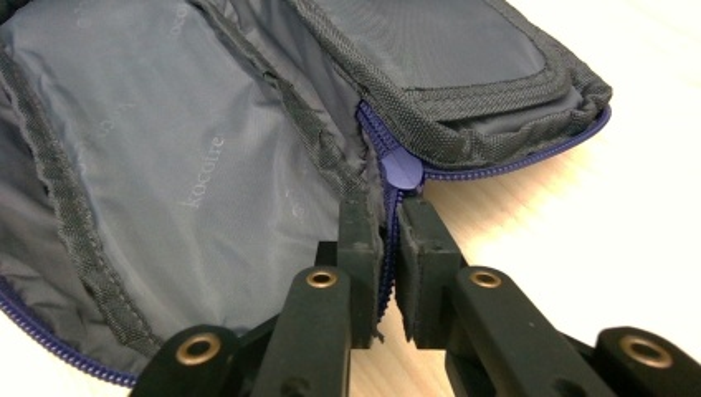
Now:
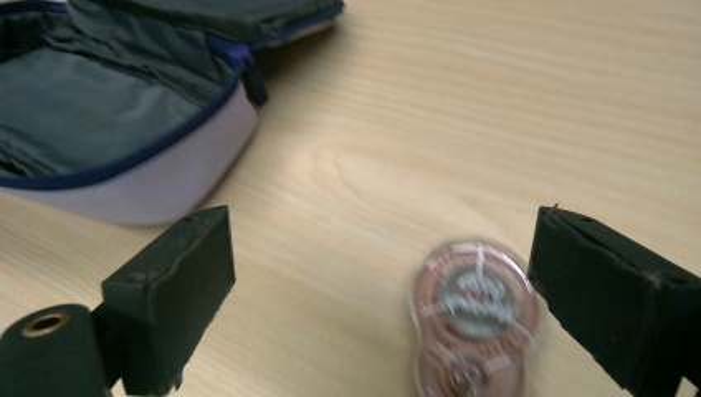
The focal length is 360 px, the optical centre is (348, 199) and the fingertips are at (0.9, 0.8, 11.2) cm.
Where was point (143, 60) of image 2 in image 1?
[272, 54]
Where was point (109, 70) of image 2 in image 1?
[224, 49]
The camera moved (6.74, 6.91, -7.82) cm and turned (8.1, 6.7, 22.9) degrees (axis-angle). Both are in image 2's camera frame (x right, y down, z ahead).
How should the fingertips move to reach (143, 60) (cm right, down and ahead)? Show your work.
Same point in image 1: (272, 54)
Lens distortion: small
With the camera's turn undone = (272, 54) rotated by (-8.1, -6.7, -22.9) degrees = (190, 153)
Shift in y = 153 − 60 = 93 px
Pixels from centre = 153 − 199 = -46 px
Depth = (focal length × move down − pixels from centre × move ahead) / shift = (360 × 6.91 − (-46) × (-7.82)) / 93 = (2487.6 − 359.72) / 93 = 2127.88 / 93 = 22.9 cm
Right of the camera ≈ -13.2 cm
Down from the camera ≈ -8.9 cm
Offset = (right, down, depth) − fingertips = (-13.2, -8.9, 22.9) − (0.9, 0.8, 11.2) = (-14.1, -9.7, 11.7) cm
Would the fingertips close on that exact spot? no
